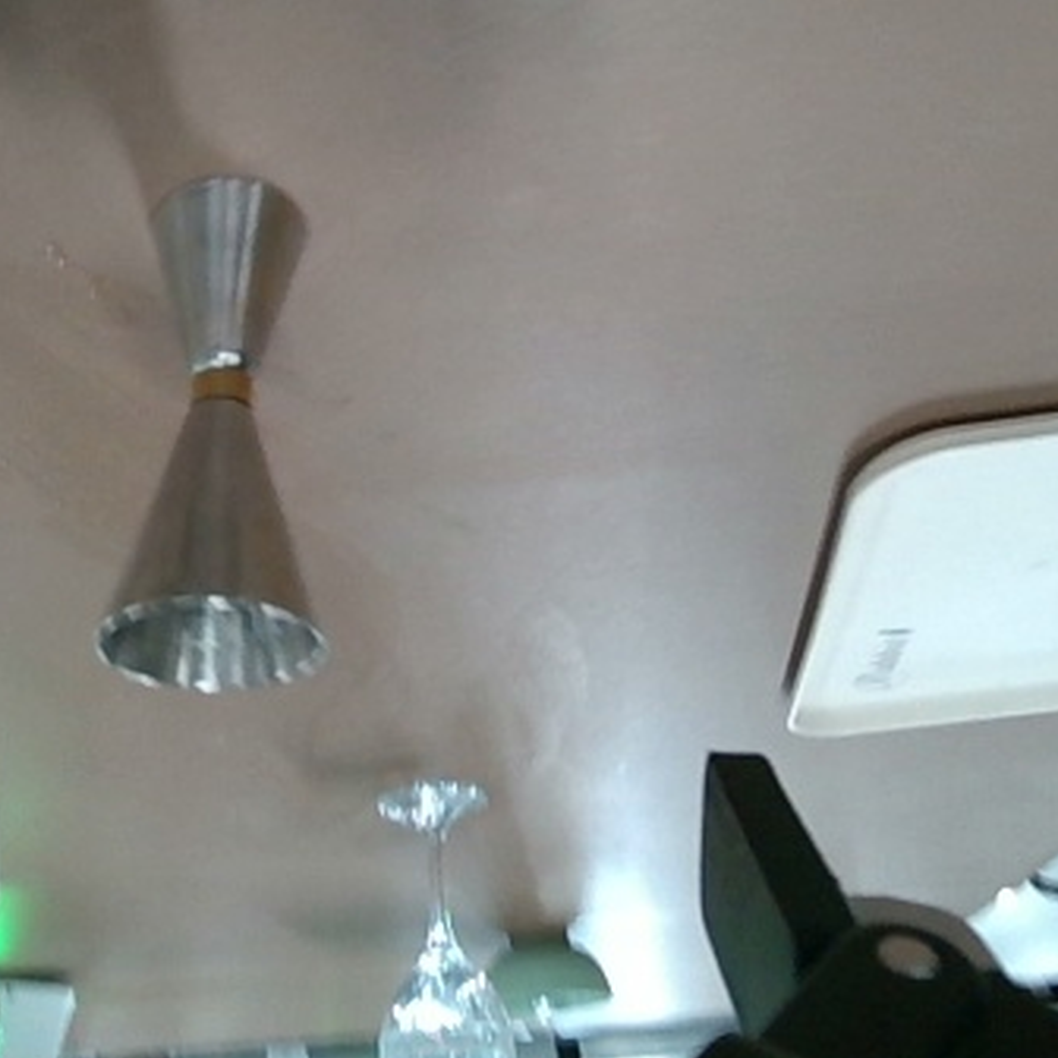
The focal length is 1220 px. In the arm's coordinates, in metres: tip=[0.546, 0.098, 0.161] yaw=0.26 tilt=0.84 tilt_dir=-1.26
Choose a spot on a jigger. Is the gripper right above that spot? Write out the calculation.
Jigger: pixel (218, 461)
Where the gripper would land: (316, 27)
Error right in the image: about -0.029 m
Error up in the image: about -0.061 m
Image right, in the arm's axes = (cos(yaw), sin(yaw)) = (cos(0.26), sin(0.26)) = (0.966, 0.257)
Image up, in the arm's axes = (-sin(yaw), cos(yaw)) = (-0.257, 0.966)
Move = error right * image right + error up * image up = -0.029 * (0.966, 0.257) + (-0.061) * (-0.257, 0.966) = (-0.012, -0.066) m
Goal = tip + move = (0.546, 0.098) + (-0.012, -0.066) = (0.534, 0.032) m
Distance to move = sqrt((-0.012)^2 + (-0.066)^2) = 0.067 m
Lined up (within 0.02 m)? 0.067 >= 0.02, so no
